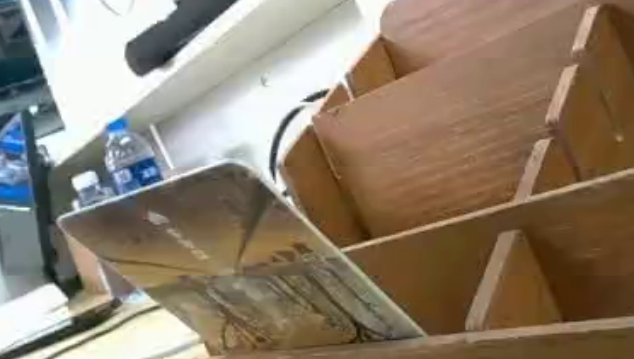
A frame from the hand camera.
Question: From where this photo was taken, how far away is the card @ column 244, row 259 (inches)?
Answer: 5.1in

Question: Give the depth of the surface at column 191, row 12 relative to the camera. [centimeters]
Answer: 76.1cm

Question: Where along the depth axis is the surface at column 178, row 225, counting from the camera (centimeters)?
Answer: 12.6cm

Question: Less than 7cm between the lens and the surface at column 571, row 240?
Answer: no

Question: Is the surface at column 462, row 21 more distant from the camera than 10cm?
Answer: yes

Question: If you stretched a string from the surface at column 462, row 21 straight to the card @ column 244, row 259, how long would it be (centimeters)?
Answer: 16.1cm

